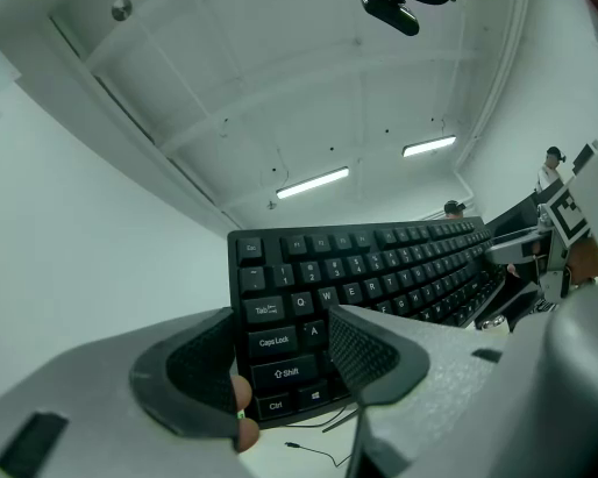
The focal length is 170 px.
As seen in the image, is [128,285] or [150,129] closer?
[128,285]

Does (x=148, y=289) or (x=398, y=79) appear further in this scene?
(x=398, y=79)

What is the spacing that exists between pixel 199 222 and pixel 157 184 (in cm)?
90.9

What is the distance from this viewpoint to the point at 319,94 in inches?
77.57

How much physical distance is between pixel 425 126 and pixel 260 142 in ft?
10.590

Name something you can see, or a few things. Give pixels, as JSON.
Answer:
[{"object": "keyboard", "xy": [370, 265]}]

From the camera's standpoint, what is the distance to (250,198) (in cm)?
320.2

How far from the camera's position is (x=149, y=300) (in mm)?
1163

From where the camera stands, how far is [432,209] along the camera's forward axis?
347.4 cm

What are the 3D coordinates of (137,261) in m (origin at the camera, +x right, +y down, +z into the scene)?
(-1.370, 0.223, 1.155)

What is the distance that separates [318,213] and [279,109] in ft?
8.081

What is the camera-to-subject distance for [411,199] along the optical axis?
3652 millimetres

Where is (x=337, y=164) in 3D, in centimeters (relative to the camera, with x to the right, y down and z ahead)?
(73.8, -135.6, 305.4)

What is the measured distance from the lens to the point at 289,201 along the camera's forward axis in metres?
3.875

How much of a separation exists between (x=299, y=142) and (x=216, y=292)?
8.555 ft

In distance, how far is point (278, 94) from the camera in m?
1.721

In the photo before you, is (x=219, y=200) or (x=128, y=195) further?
(x=219, y=200)

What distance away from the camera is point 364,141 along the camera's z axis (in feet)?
9.354
